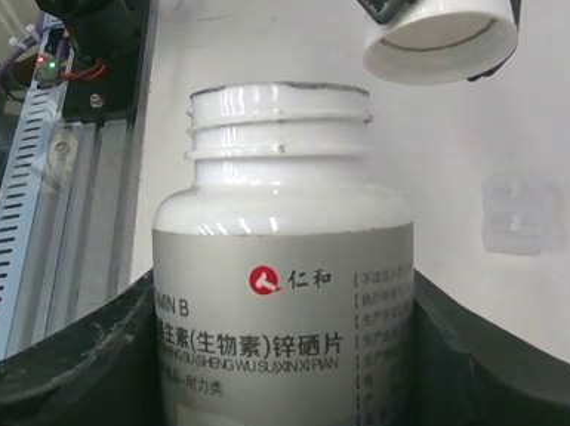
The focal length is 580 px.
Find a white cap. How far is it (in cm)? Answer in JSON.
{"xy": [458, 33], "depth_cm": 14.9}
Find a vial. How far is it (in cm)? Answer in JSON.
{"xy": [283, 255], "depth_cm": 9.0}
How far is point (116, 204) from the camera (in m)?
0.482
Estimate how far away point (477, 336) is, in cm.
9.3
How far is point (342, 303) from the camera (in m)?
0.093
